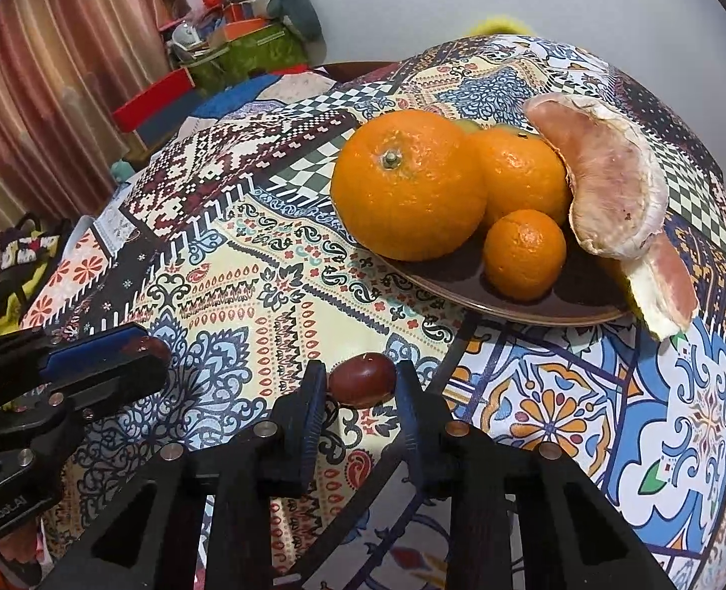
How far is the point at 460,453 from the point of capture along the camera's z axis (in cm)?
7.0

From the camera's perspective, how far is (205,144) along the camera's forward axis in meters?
0.285

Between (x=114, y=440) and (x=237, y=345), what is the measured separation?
8.9 centimetres

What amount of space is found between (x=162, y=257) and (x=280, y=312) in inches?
3.67

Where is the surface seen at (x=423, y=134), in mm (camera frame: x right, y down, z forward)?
(22, -56, 97)

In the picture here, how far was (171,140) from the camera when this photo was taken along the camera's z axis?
722 millimetres

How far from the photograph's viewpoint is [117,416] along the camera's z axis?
11.7cm

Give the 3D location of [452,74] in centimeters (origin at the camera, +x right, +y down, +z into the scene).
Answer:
(11.2, -27.2, 30.0)

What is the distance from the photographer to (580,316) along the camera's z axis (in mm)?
99

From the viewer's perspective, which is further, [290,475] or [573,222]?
[573,222]

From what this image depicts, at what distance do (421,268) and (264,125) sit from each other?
25.6 centimetres

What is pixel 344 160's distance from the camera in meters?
0.110

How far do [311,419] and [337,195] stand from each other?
0.080 m

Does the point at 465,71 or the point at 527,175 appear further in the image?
the point at 465,71

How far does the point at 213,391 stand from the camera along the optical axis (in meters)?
0.126

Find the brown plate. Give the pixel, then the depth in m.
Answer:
[517,310], 0.107 m

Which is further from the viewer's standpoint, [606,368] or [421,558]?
[606,368]

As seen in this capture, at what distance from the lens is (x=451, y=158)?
9.6 centimetres
